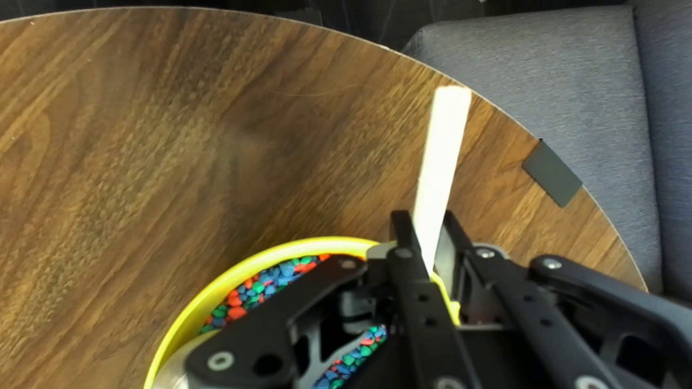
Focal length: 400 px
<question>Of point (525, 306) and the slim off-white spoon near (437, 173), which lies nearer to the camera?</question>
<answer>point (525, 306)</answer>
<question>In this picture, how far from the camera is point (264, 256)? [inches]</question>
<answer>approx. 7.6 in</answer>
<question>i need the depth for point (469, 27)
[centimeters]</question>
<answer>approx. 99.4 cm</answer>
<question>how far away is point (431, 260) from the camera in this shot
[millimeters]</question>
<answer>approx. 160 mm</answer>
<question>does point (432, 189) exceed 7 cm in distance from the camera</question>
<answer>yes</answer>
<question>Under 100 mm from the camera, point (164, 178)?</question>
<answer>no</answer>
